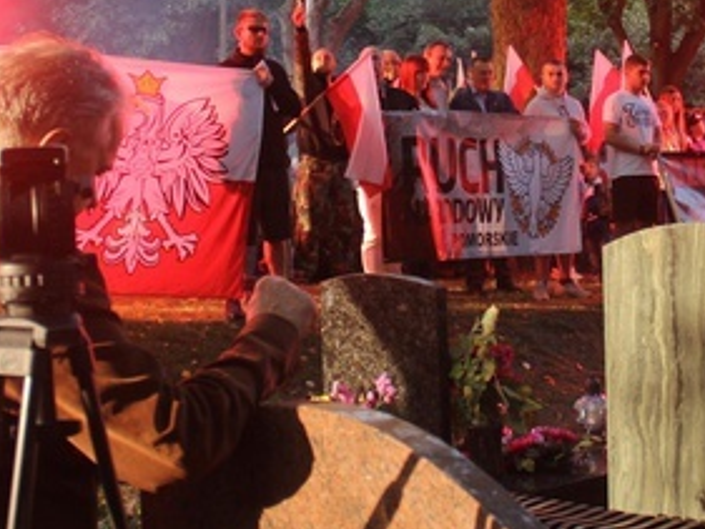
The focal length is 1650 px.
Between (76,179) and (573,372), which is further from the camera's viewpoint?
(573,372)

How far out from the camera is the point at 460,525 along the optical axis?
8.84 feet

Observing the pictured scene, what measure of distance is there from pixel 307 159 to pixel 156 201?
3193 millimetres

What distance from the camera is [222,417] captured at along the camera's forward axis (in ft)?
8.98

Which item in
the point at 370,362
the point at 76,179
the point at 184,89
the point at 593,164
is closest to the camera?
the point at 76,179

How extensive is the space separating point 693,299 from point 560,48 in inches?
385

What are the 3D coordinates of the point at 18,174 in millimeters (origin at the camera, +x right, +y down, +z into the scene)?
(-475, -130, 2362)

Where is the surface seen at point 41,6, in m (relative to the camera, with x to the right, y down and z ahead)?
(-9.73, -8.10, 51.45)

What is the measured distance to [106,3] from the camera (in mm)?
51619

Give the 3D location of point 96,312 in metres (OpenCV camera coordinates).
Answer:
(-0.41, 0.07, 2.67)

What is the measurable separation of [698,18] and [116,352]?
34560 mm

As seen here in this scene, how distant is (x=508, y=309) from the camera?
43.6 ft

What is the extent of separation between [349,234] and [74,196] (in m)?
11.4

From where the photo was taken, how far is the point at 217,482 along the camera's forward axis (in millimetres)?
3143

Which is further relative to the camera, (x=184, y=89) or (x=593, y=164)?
(x=593, y=164)

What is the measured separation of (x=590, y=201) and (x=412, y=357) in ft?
31.5

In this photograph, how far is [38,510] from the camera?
273cm

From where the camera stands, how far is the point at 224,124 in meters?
11.0

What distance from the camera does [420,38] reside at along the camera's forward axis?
51.0 meters

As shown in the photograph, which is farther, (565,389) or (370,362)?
(565,389)

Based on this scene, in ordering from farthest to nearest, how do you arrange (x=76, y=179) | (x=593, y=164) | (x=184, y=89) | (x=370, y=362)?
(x=593, y=164), (x=184, y=89), (x=370, y=362), (x=76, y=179)

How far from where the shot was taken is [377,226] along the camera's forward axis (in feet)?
41.4

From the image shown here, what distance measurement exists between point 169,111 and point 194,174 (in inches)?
17.5
